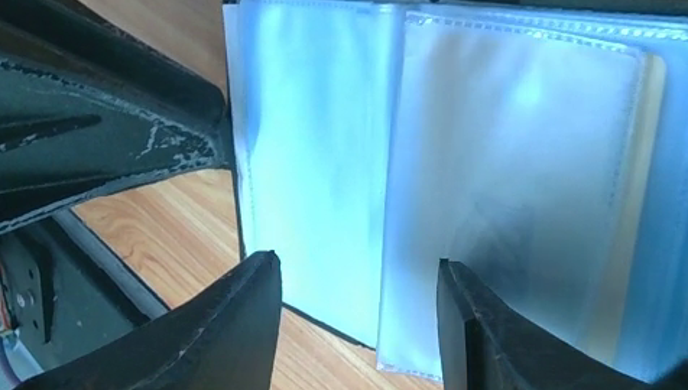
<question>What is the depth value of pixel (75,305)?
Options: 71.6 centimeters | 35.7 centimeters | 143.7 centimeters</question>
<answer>35.7 centimeters</answer>
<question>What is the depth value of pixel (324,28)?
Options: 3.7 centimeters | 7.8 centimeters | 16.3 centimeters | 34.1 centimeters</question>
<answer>16.3 centimeters</answer>
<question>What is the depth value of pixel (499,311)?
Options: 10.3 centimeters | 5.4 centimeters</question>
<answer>10.3 centimeters</answer>
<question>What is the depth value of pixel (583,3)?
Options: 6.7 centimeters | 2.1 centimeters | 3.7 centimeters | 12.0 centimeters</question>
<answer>12.0 centimeters</answer>
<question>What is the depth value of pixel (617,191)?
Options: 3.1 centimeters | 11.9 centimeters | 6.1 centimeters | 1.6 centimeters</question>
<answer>11.9 centimeters</answer>
